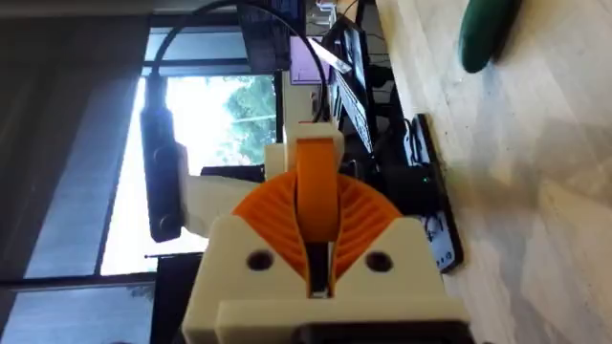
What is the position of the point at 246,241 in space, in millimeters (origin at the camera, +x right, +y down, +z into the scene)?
(-22, 26, 120)

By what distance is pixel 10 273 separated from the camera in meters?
2.116

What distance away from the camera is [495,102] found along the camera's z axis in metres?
0.304

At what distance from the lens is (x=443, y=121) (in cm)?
41.1

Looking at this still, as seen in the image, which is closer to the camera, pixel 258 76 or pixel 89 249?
pixel 89 249

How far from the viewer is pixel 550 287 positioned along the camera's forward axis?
0.247 meters

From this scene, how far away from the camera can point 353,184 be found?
0.156 meters

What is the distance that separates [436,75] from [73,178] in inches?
105.61

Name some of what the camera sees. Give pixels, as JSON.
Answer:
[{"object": "window", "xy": [229, 105]}]

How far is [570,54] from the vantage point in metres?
0.221

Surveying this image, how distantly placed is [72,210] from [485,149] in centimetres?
265.7

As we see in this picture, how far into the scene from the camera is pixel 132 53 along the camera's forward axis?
2.948 metres

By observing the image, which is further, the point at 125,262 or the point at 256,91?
the point at 256,91

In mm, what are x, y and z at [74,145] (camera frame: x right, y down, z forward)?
(-1707, -155, 2526)

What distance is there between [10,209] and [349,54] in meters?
2.568

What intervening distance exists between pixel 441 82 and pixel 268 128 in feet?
8.745

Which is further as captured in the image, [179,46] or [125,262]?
[179,46]

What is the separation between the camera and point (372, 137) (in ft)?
2.448
